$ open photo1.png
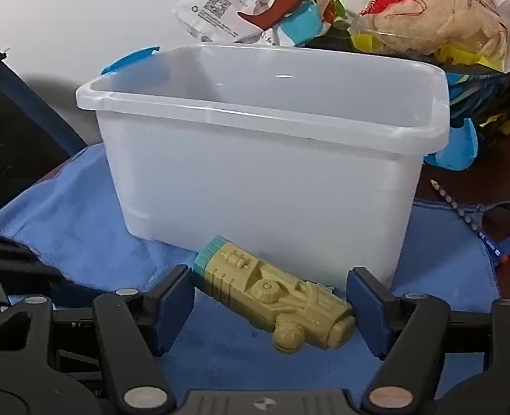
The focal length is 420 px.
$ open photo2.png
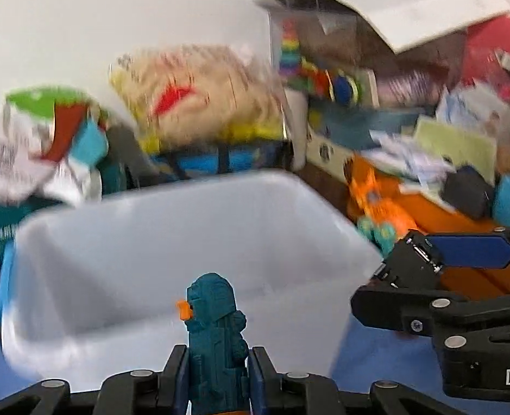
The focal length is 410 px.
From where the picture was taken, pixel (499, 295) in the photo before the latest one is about 0.28 metres away.
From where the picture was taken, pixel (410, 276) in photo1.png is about 0.31 metres away.
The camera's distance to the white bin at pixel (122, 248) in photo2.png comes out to 0.37 metres.
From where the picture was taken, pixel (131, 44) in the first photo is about 0.85 metres away.
